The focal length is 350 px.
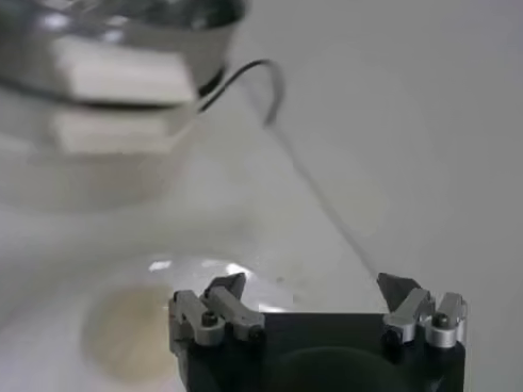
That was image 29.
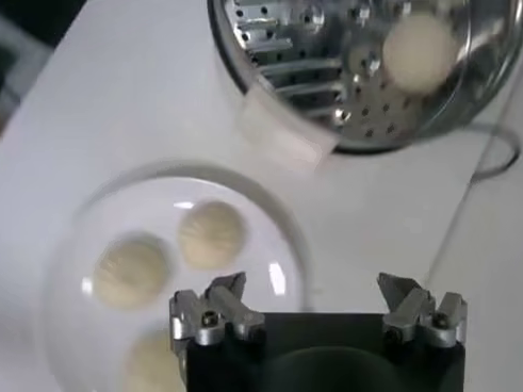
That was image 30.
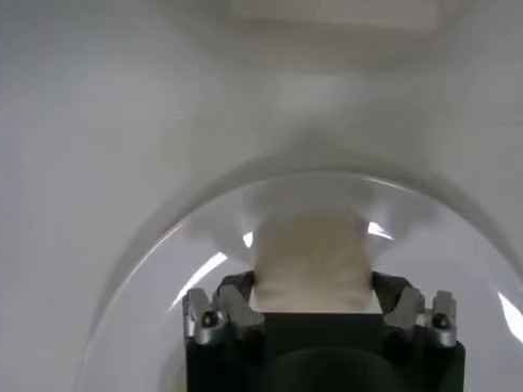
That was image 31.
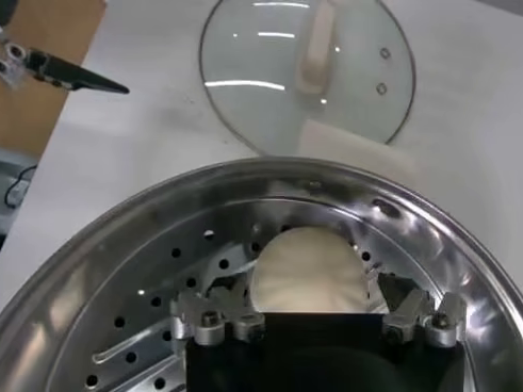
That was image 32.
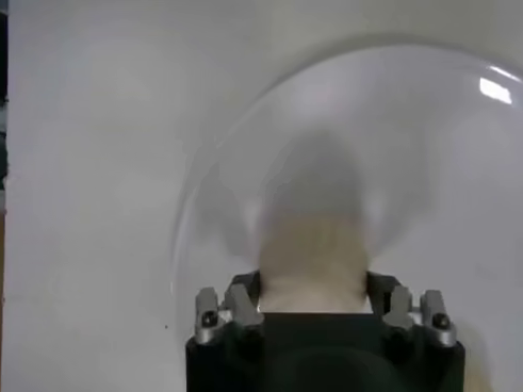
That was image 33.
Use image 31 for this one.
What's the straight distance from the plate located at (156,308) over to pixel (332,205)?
about 0.138 meters
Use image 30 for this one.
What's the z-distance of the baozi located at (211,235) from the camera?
about 0.421 meters
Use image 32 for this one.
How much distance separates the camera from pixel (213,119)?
about 0.431 meters
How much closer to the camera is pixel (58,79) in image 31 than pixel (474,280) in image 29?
0.119 meters
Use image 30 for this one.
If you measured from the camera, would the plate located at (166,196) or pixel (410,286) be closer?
pixel (410,286)
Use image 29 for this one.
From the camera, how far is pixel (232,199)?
about 0.386 meters
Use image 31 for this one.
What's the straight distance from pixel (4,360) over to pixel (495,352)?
about 0.333 meters
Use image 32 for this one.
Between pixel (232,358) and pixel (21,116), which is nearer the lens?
pixel (232,358)
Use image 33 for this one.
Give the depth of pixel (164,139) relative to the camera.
about 0.255 meters
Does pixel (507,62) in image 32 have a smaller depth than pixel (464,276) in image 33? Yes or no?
no
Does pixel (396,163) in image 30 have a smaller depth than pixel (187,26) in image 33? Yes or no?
no
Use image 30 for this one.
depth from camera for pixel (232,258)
about 0.421 meters
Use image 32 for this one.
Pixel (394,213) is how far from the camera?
about 0.256 meters
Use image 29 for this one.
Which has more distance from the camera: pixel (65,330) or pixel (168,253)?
pixel (168,253)
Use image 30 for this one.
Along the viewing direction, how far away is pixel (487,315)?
about 0.434 meters
